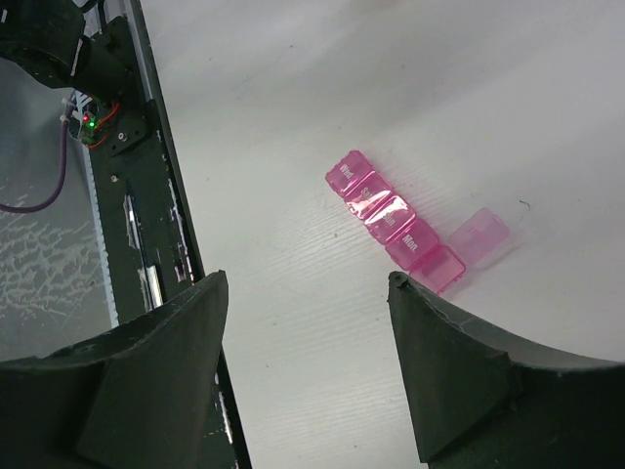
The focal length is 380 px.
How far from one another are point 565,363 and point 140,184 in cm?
47.8

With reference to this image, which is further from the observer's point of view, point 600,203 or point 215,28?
point 215,28

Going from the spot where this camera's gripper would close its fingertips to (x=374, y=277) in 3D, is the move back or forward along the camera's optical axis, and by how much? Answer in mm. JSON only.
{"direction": "forward", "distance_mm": 187}

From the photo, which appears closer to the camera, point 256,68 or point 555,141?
point 555,141

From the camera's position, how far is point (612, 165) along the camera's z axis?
281mm

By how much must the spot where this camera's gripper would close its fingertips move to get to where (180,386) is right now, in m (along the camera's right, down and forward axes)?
(-0.031, 0.021, -0.055)

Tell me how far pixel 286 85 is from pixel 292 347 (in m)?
0.27

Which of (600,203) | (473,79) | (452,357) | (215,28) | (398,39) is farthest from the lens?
(215,28)

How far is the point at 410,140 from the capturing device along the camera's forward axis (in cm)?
34.3

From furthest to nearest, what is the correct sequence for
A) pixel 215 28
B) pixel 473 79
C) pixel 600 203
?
pixel 215 28 > pixel 473 79 > pixel 600 203

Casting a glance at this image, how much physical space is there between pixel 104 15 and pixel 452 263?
58.1cm

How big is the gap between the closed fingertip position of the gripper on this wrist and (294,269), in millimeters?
219

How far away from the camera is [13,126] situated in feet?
1.92

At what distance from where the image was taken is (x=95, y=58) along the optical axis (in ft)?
1.44

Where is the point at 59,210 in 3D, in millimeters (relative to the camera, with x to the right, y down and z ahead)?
(-343, -34, 512)

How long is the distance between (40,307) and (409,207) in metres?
0.49

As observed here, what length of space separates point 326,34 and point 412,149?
6.36 inches

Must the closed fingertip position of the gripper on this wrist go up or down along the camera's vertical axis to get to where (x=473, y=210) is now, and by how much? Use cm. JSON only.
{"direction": "up", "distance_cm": 3.8}

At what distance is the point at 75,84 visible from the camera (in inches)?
17.43

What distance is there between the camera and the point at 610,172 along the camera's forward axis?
28.1cm

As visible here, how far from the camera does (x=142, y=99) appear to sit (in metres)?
0.47

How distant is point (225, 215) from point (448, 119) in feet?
0.79

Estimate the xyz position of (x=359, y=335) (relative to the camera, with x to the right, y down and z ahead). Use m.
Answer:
(0.042, 0.087, 0.334)

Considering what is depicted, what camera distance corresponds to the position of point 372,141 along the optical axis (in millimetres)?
357

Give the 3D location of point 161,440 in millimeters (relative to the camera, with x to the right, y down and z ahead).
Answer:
(-33, 45, 83)

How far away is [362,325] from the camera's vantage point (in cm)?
33.5

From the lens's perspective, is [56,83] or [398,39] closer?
[398,39]
